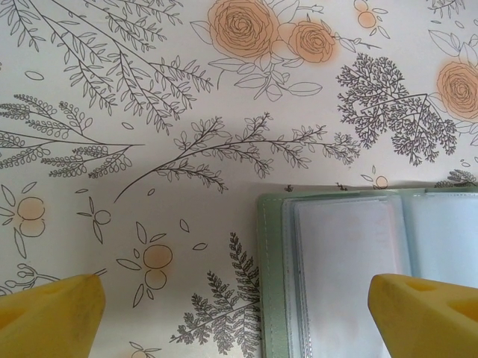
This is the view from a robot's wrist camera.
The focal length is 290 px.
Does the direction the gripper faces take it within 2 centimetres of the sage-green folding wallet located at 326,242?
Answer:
No
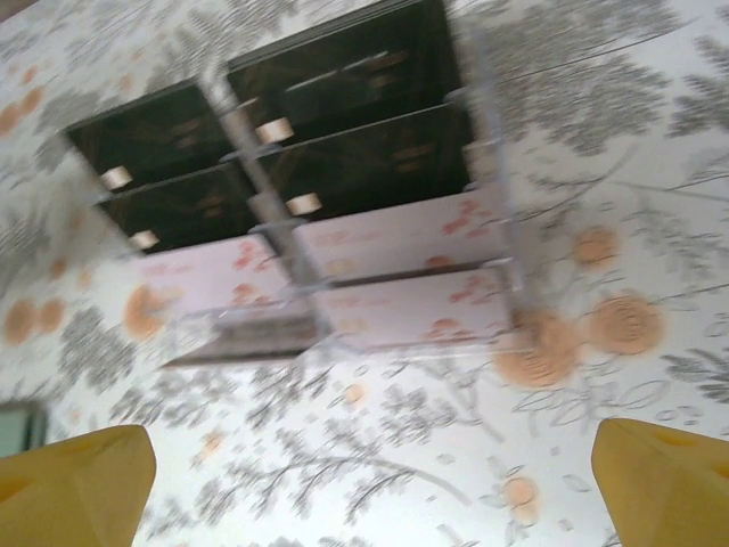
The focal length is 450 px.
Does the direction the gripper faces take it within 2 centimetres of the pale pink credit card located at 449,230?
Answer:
No
